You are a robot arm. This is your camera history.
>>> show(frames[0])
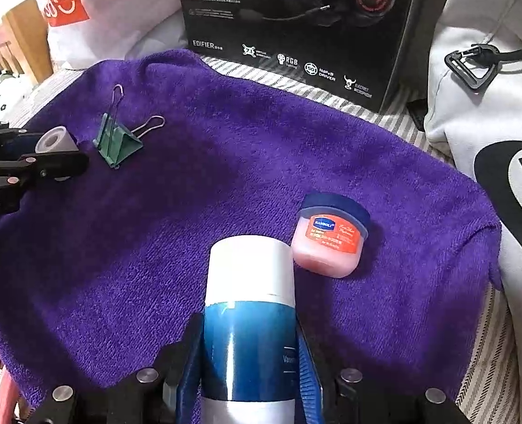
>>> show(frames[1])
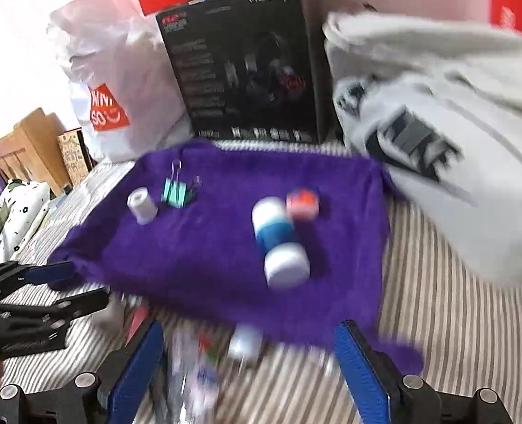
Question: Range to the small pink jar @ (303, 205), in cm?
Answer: 28.1 cm

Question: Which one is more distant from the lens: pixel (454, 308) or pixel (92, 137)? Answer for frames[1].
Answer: pixel (92, 137)

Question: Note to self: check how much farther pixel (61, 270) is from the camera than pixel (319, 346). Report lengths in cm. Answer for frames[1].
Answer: 6.3 cm

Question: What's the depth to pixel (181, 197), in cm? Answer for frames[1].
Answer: 34.1 cm

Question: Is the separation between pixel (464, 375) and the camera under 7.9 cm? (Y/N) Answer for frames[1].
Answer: N

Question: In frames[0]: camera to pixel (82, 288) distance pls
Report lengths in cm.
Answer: 13.1 cm

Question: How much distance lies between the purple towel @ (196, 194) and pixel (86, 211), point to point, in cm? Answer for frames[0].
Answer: 7.5 cm

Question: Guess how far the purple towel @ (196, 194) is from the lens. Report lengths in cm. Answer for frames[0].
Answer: 16.1 cm

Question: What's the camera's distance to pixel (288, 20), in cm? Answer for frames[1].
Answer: 28.2 cm

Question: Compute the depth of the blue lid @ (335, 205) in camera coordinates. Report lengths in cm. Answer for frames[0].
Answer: 13.3 cm

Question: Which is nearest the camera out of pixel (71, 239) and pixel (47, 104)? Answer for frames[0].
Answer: pixel (71, 239)

